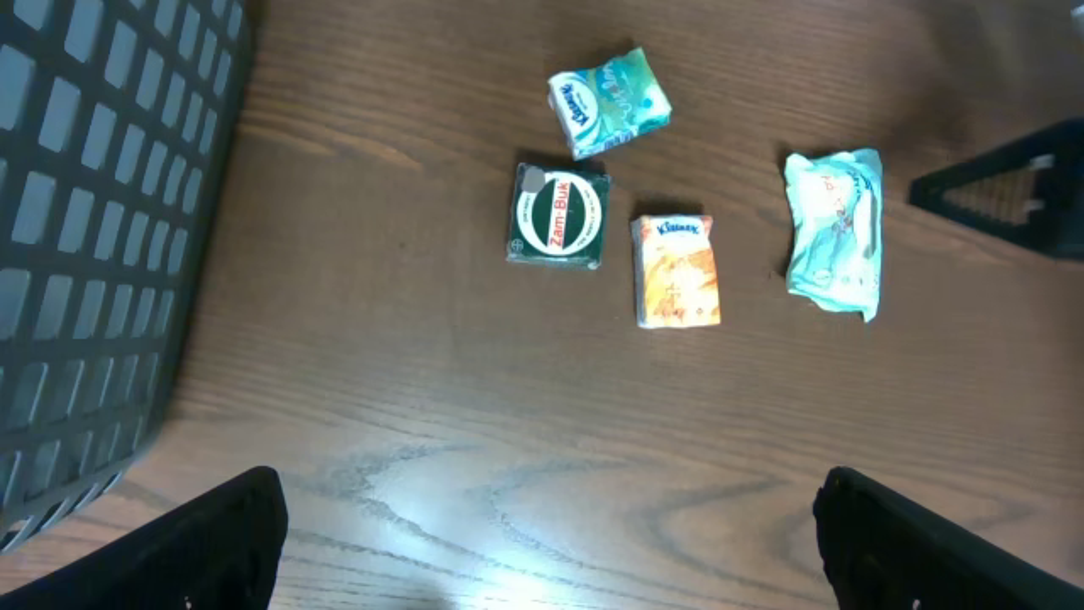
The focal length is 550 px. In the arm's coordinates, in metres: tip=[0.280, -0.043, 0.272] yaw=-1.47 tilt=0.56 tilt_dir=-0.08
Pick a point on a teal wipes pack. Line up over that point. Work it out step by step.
Teal wipes pack: pixel (834, 183)
Spot straight below the gripper: (497, 394)
Error right in the picture: about 0.230 m
Error up in the picture: about 0.150 m
Picture right, in the arm's axes = (cos(yaw), sin(yaw)) = (cos(-1.47), sin(-1.47)) = (0.101, -0.995)
Picture up, in the arm's axes = (-sin(yaw), cos(yaw)) = (0.995, 0.101)
Move = error right * picture right + error up * picture up = 0.230 * (0.101, -0.995) + 0.150 * (0.995, 0.101) = (0.172, -0.214) m
Goal = tip + move = (0.280, -0.043) + (0.172, -0.214) = (0.452, -0.257) m
Distance to move = sqrt(0.172^2 + (-0.214)^2) = 0.275 m
Lined up before moving (within 0.02 m)? 0.275 >= 0.02, so no
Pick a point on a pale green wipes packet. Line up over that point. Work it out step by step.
Pale green wipes packet: pixel (607, 100)
Spot straight below the gripper: (497, 394)
Error right in the picture: about 0.065 m
Error up in the picture: about 0.192 m
Picture right, in the arm's axes = (cos(yaw), sin(yaw)) = (cos(-1.47), sin(-1.47)) = (0.101, -0.995)
Picture up, in the arm's axes = (-sin(yaw), cos(yaw)) = (0.995, 0.101)
Move = error right * picture right + error up * picture up = 0.065 * (0.101, -0.995) + 0.192 * (0.995, 0.101) = (0.198, -0.045) m
Goal = tip + move = (0.280, -0.043) + (0.198, -0.045) = (0.478, -0.088) m
Distance to move = sqrt(0.198^2 + (-0.045)^2) = 0.203 m
Lined up before moving (within 0.02 m)? 0.203 >= 0.02, so no
